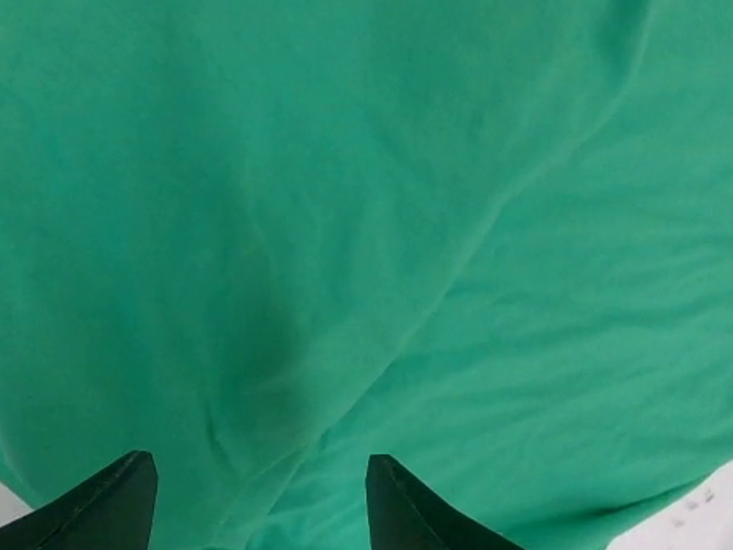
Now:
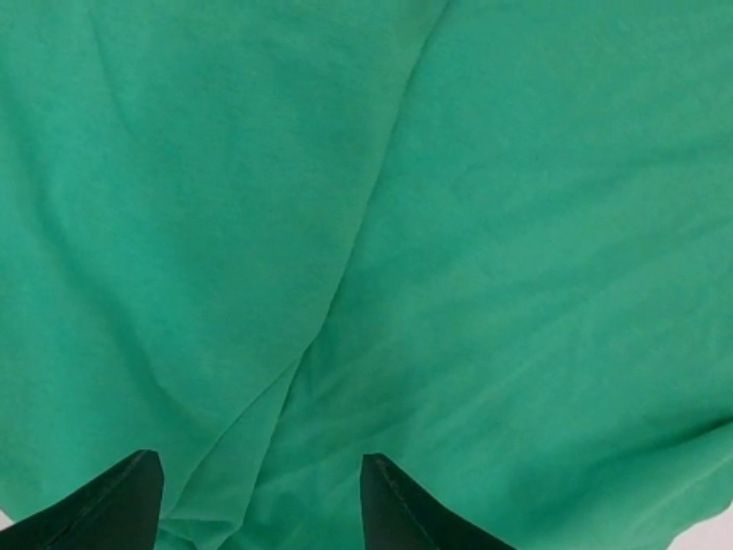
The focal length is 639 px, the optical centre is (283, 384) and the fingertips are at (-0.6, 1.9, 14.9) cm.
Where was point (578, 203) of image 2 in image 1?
[564, 339]
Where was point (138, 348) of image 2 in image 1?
[206, 402]
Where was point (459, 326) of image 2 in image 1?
[451, 415]
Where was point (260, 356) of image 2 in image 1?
[305, 422]
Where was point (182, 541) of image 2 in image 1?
out of view
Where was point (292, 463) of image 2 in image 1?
[290, 502]
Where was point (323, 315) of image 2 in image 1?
[363, 396]
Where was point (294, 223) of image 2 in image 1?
[369, 325]
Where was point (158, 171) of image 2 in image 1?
[270, 261]
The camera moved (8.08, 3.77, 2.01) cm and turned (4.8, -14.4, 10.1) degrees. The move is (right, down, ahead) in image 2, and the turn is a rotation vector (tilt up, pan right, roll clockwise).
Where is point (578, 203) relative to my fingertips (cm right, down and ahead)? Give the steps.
In image 1: (564, 339)
Lens distortion: small
Without the rotation = (564, 339) rotated by (-4.8, 14.4, -10.1) degrees = (771, 318)
Shift in x = 771 - 578 = 193 px
Pixels from centre = 771 - 283 = 488 px
Depth = (focal length * move right - pixels from centre * move ahead) / shift = (639 * 8.08 - 488 * 2.01) / 193 = (5163.12 - 980.88) / 193 = 4182.24 / 193 = 21.7 cm
Right of the camera = (x - centre x) * depth / focal length = (578 - 283) * 21.7 / 639 = 10.0 cm
Down from the camera = (y - centre y) * depth / focal length = (203 - 384) * 21.7 / 639 = -6.1 cm
From the fingertips = (right, down, depth) - fingertips = (10.0, -6.1, 21.7) - (-0.6, 1.9, 14.9) = (10.6, -8.0, 6.8) cm
Would the fingertips close on that exact spot? no
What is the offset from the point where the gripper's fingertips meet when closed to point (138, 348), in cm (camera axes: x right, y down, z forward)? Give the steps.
In image 1: (206, 402)
Lens distortion: small
Without the rotation = (206, 402) rotated by (-4.8, 14.4, -10.1) degrees = (376, 455)
Shift in x = 376 - 138 = 238 px
Pixels from centre = 376 - 283 = 93 px
Depth = (focal length * move right - pixels from centre * move ahead) / shift = (639 * 8.08 - 93 * 2.01) / 238 = (5163.12 - 186.93) / 238 = 4976.19 / 238 = 20.9 cm
Right of the camera = (x - centre x) * depth / focal length = (138 - 283) * 20.9 / 639 = -4.7 cm
Down from the camera = (y - centre y) * depth / focal length = (348 - 384) * 20.9 / 639 = -1.2 cm
From the fingertips = (right, down, depth) - fingertips = (-4.7, -1.2, 20.9) - (-0.6, 1.9, 14.9) = (-4.1, -3.1, 6.0) cm
Would the fingertips close on that exact spot? no
